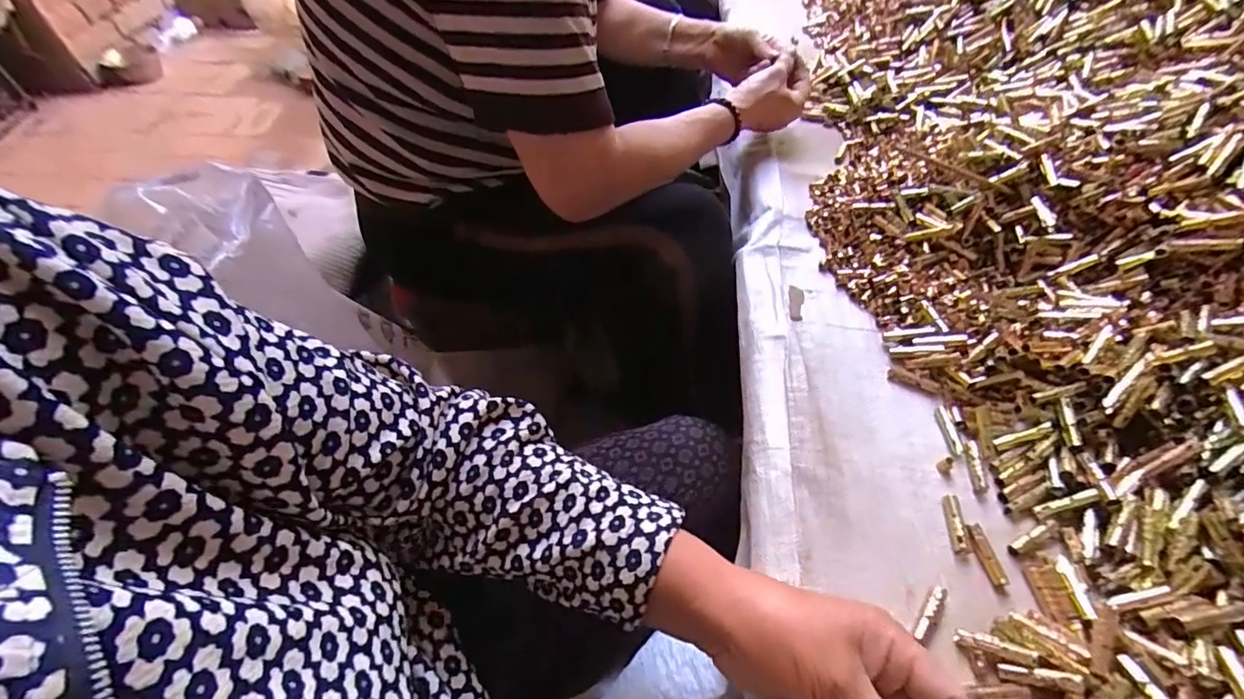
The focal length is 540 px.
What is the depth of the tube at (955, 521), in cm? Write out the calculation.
Endpoints: (948, 494), (963, 554)
True span ≈ 4.2 cm
Apparent span = √((963 − 948)² + (554 − 494)²) = 62 px
Depth = focal length × true span / apparent span = 540 × 4.2 / 62 = 36.6 cm
